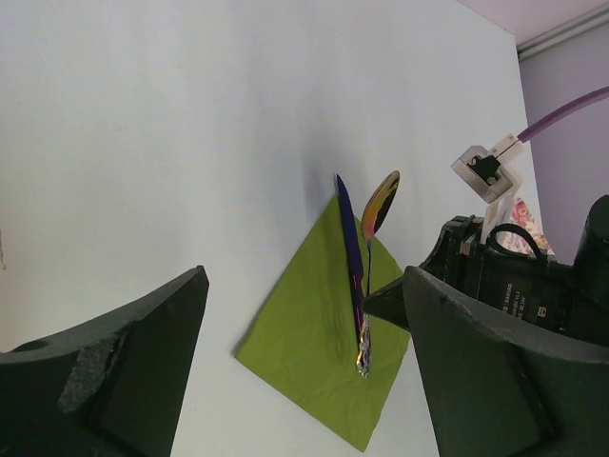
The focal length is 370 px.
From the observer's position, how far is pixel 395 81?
19.75 inches

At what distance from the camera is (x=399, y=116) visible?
0.498 metres

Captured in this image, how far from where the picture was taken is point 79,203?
0.859 feet

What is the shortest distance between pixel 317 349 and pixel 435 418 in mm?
269

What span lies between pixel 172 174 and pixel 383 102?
0.977ft

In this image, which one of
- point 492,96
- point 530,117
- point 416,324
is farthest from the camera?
point 530,117

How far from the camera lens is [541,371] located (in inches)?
2.43

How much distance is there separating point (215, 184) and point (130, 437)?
25.9 centimetres

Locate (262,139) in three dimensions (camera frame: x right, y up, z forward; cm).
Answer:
(-4.4, 8.9, 36.1)

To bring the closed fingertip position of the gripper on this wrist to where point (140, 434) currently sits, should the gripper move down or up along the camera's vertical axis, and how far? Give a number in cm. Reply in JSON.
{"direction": "down", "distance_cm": 3.3}

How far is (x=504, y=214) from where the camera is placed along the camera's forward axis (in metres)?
0.280

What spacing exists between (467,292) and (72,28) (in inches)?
13.76

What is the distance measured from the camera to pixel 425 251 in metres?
0.502

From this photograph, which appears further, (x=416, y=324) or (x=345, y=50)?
(x=345, y=50)

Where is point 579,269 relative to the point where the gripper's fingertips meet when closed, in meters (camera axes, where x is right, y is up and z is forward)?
(0.166, -0.006, 0.073)

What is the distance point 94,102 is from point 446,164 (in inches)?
18.25

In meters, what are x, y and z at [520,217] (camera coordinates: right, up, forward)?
(0.392, 0.026, 0.682)

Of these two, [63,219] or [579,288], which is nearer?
[579,288]

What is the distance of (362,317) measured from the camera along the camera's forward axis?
0.413 meters

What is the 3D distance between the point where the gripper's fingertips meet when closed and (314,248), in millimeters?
236

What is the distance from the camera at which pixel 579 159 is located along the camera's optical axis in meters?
0.763

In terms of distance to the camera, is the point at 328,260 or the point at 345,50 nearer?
the point at 328,260

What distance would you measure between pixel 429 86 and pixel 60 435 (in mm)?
593

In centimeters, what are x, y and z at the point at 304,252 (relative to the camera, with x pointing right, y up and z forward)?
(-0.4, -2.2, 37.7)

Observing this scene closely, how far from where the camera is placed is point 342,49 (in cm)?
44.5

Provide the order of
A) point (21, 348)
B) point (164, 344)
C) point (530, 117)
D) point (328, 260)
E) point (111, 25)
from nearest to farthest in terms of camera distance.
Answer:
point (21, 348)
point (164, 344)
point (111, 25)
point (328, 260)
point (530, 117)

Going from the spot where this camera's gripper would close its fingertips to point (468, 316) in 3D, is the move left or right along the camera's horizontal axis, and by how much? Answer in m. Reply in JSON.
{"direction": "right", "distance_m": 0.042}
